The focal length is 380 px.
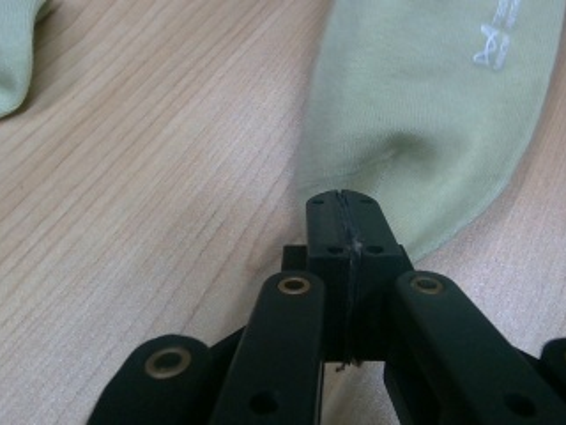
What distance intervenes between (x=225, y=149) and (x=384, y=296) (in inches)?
3.03

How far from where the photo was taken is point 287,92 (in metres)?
0.137

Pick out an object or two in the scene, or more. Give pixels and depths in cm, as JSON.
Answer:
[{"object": "pale green sock", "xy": [432, 114], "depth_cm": 12.0}]

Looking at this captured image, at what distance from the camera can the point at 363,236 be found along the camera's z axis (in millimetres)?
77

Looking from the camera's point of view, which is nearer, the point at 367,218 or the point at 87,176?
the point at 367,218

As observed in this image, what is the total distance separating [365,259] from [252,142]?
7.1 cm

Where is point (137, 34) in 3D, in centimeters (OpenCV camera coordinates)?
(-5.7, -7.0, 15.2)

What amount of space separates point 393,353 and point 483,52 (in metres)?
0.116

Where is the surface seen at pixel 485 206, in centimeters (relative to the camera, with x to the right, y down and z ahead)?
(6.3, -0.2, 11.6)

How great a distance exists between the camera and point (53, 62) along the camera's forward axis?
0.146m

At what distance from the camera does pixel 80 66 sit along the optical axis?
0.477ft

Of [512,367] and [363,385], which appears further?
[363,385]

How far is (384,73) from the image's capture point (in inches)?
4.59

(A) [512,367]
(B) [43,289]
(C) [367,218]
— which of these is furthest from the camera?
(B) [43,289]

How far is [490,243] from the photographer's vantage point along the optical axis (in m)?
0.112

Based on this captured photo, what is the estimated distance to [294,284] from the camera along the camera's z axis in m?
0.071

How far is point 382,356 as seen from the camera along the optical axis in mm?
74

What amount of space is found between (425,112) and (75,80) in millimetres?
124
